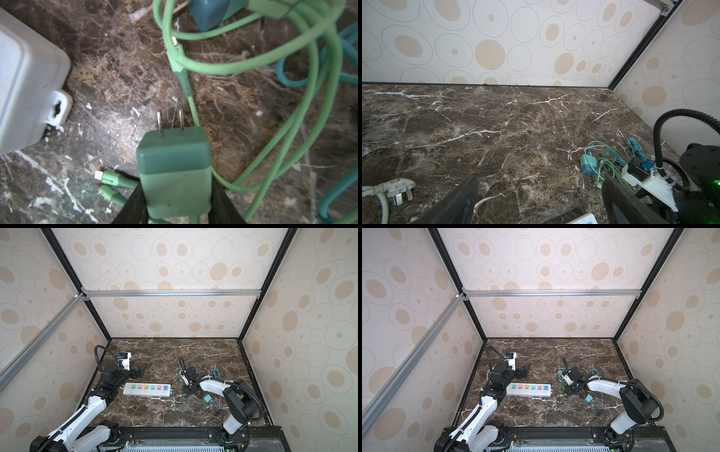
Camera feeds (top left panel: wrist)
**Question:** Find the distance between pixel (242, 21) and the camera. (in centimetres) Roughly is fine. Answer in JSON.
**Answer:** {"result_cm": 8}

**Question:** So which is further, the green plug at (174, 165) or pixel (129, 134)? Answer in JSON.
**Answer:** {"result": "pixel (129, 134)"}

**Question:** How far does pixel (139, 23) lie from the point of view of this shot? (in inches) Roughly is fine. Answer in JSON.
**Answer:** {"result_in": 4}

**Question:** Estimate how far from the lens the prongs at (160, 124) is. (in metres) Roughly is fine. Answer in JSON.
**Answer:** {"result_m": 0.08}

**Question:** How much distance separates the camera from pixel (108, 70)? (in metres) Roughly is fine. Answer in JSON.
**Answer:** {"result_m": 0.10}

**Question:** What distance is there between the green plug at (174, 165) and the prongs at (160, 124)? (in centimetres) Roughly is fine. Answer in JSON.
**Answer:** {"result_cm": 3}

